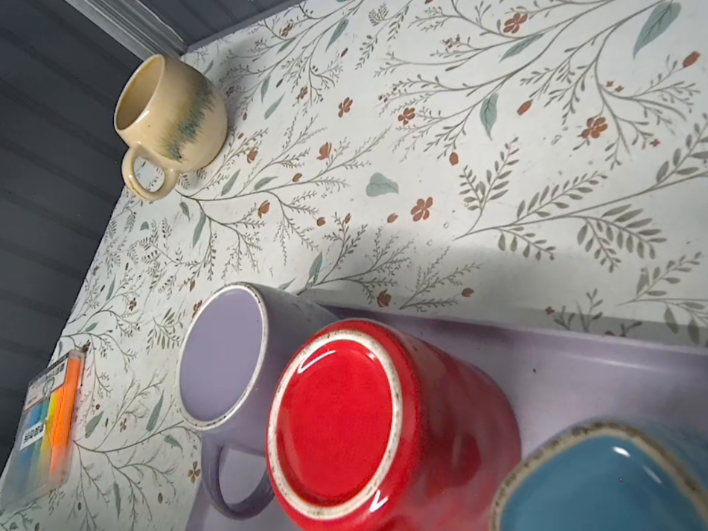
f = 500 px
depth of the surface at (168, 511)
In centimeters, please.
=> 38 cm.
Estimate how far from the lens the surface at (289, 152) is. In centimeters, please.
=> 45 cm.
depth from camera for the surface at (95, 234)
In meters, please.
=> 0.73 m.
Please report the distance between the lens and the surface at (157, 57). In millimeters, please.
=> 502 mm.
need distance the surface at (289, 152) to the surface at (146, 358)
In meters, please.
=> 0.23 m.
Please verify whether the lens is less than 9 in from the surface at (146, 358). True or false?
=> False.
